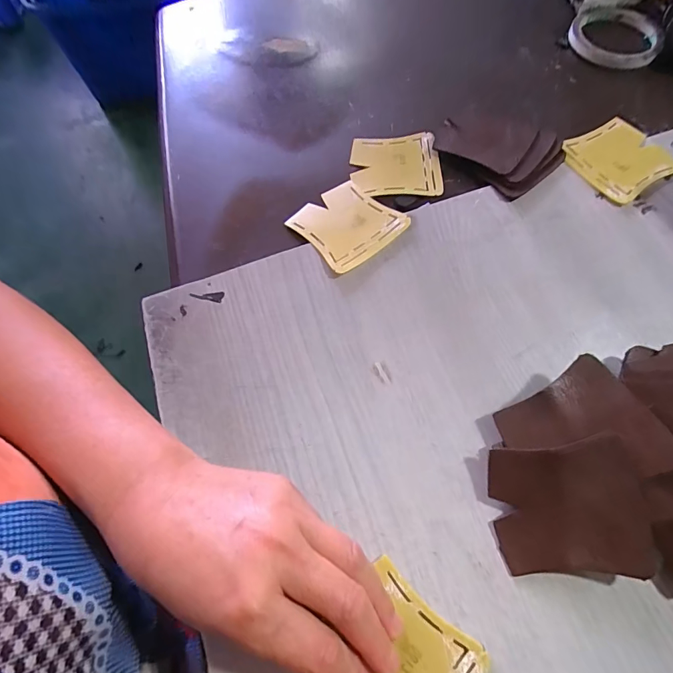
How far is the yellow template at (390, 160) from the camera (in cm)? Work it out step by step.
Edges: (349, 164), (440, 164)
Actual size ≈ 8.1 cm
Apparent size = 440 - 349 = 91 px
Focal length ≈ 420 px
Depth = focal length × actual size / apparent size = 420 × 8.1 / 91 = 37.4 cm
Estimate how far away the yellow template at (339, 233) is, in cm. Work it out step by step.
Edges: (332, 270), (404, 213)
Actual size ≈ 7.7 cm
Apparent size = √((404 - 332)² + (270 - 213)²) = 92 px
Depth = focal length × actual size / apparent size = 420 × 7.7 / 92 = 35.2 cm
